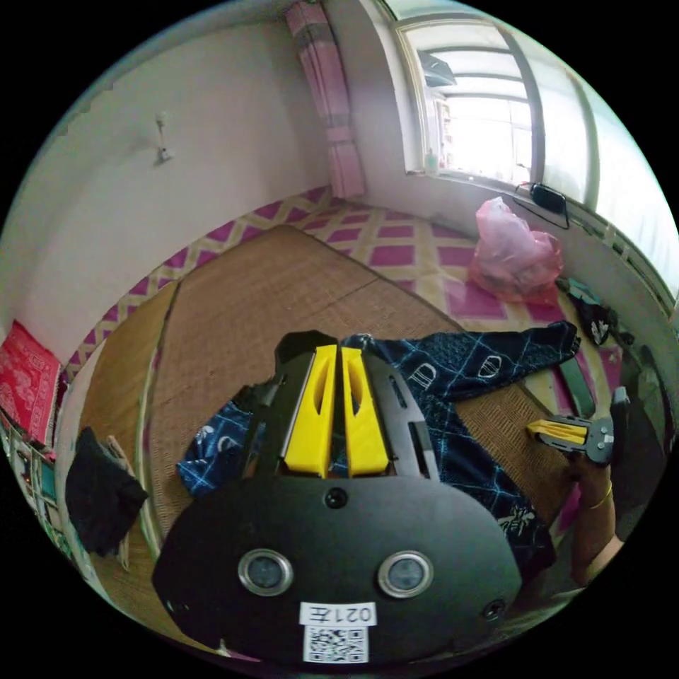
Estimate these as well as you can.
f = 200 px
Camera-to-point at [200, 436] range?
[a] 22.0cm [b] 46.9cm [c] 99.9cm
b
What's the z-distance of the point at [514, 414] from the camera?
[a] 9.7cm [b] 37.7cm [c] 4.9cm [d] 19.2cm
b
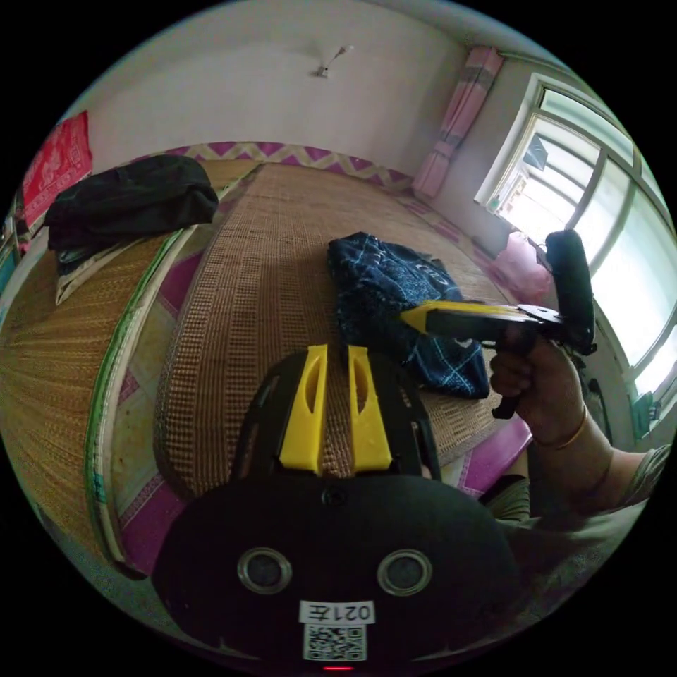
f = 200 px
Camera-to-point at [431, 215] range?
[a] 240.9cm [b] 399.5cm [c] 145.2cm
c
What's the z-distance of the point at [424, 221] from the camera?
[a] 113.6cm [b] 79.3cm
a
